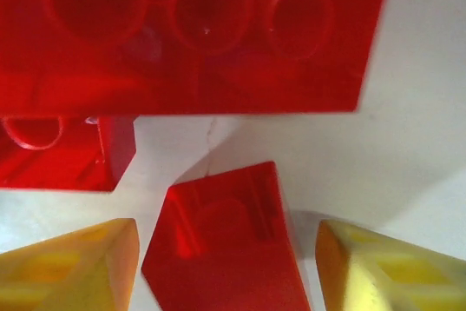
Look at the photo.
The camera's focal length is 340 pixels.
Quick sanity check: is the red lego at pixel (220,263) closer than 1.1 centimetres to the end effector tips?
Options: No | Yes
No
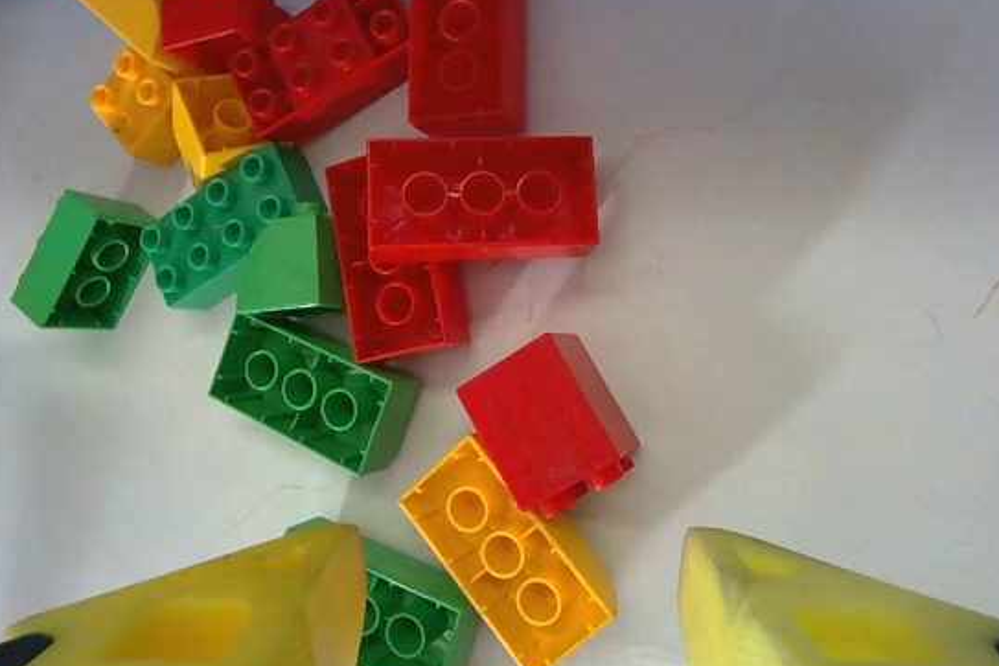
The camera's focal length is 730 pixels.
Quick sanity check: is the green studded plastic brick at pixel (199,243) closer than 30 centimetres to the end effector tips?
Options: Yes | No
Yes
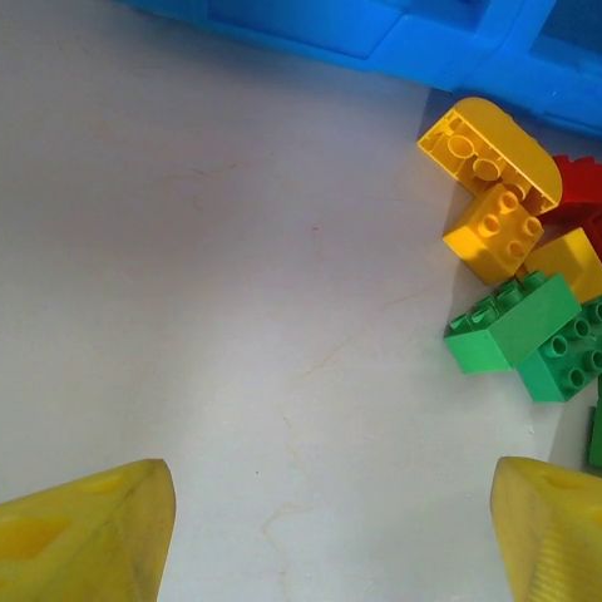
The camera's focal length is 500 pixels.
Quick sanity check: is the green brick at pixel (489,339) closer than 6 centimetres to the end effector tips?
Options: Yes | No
No
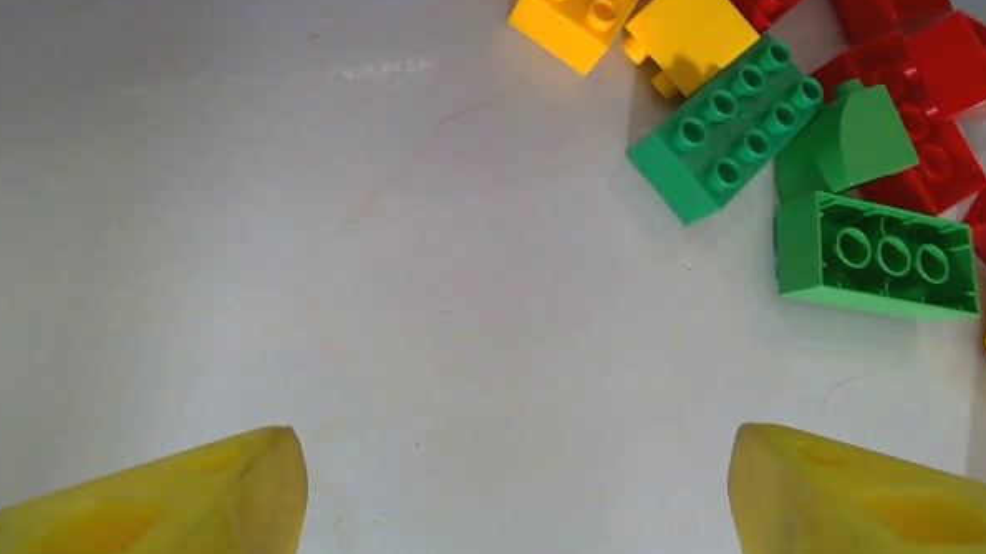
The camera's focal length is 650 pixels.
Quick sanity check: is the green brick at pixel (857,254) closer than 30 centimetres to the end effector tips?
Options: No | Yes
Yes
